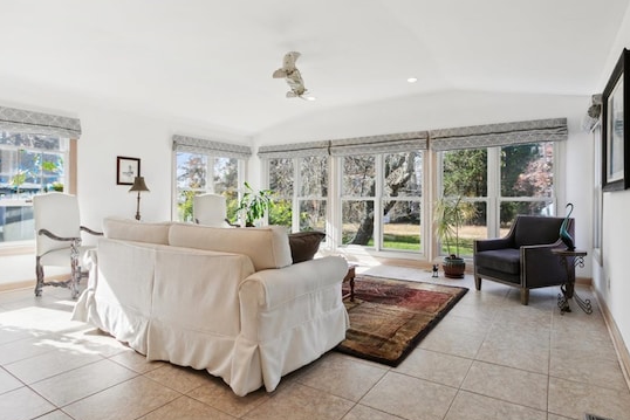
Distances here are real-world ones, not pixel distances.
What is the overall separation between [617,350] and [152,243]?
3.35 metres

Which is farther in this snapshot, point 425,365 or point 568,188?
point 568,188

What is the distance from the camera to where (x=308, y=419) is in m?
1.87

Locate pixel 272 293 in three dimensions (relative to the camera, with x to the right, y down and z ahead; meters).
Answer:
(-0.23, 0.45, 2.05)

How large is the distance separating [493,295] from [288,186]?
4.21m

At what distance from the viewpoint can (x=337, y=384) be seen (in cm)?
221

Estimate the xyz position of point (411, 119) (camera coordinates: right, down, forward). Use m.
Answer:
(1.48, -1.38, 5.55)

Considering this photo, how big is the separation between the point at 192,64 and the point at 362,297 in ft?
10.5

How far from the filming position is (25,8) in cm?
298

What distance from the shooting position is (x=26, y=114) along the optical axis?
4.37 metres

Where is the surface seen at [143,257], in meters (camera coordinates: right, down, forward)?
(-1.19, 0.33, 2.66)

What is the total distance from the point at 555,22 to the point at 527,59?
84 centimetres

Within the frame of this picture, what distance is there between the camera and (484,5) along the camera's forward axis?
259cm

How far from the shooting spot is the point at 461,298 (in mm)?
3877

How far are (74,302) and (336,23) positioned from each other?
3773 mm

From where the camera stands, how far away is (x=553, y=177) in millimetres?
4602

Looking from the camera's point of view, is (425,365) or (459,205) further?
(459,205)

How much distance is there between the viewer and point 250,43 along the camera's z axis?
3.70 metres

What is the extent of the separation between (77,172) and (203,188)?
6.79 feet

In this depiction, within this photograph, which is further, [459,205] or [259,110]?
[259,110]

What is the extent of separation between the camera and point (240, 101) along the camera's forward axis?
218 inches

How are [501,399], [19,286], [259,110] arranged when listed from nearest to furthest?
[501,399], [19,286], [259,110]

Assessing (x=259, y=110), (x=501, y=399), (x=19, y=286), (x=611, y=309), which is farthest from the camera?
(x=259, y=110)
